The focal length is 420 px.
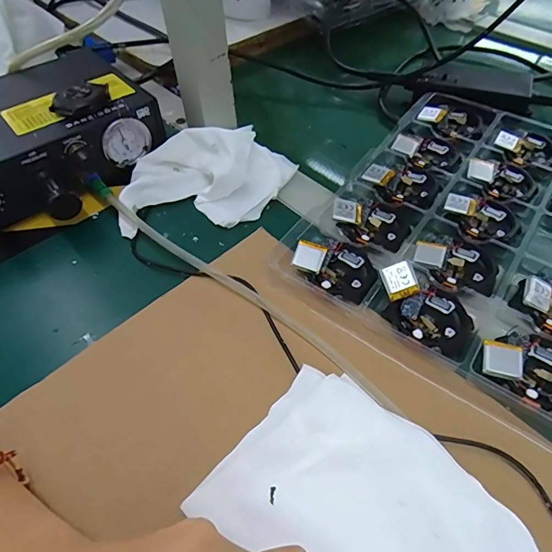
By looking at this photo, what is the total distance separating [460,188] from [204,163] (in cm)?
23.6

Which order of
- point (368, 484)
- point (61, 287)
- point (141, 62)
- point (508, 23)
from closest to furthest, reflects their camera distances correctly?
point (368, 484)
point (61, 287)
point (141, 62)
point (508, 23)

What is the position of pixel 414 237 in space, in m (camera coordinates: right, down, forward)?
(0.106, -0.030, 0.321)

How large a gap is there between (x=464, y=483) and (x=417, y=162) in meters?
0.279

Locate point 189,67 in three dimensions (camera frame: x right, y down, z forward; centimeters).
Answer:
(-7.9, -19.1, 38.5)

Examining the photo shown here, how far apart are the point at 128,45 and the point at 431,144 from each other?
1.239 feet

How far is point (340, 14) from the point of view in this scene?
0.573 meters

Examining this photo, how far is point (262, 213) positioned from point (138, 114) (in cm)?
14.0

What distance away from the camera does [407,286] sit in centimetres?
28.4

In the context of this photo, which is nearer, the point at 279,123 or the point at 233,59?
the point at 233,59

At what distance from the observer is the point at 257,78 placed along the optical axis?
60.5 cm

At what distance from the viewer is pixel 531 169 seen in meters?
0.387

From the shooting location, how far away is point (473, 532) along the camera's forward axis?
203 mm

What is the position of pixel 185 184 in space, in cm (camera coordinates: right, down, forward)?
(-8.3, -8.4, 38.4)

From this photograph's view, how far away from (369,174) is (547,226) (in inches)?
6.01

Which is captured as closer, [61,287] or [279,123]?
[61,287]

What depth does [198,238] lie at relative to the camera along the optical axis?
1.144ft

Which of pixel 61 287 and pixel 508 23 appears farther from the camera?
pixel 508 23

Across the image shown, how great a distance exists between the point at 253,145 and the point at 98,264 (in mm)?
169

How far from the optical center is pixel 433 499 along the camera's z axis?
213 mm

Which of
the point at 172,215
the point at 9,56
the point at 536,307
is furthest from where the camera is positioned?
the point at 9,56

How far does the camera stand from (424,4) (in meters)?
0.636

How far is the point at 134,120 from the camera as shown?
370 mm
